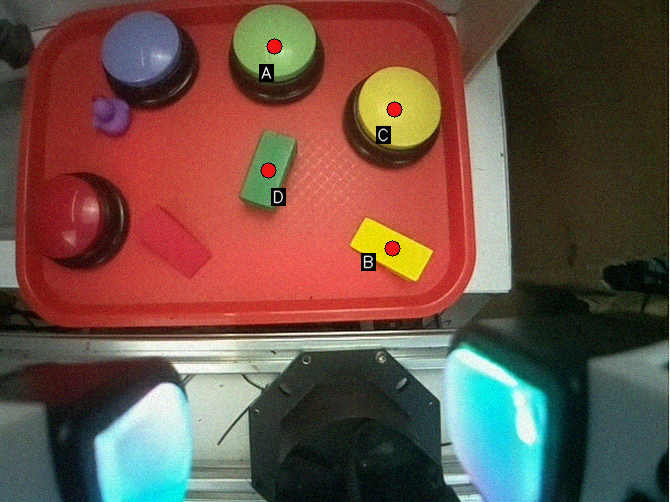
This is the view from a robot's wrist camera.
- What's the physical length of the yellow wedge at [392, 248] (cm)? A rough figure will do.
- Around 6 cm
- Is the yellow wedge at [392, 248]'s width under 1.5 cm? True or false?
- False
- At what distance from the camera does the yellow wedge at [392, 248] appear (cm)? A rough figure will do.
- Around 30 cm
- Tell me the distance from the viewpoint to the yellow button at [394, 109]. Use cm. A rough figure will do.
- Around 28 cm
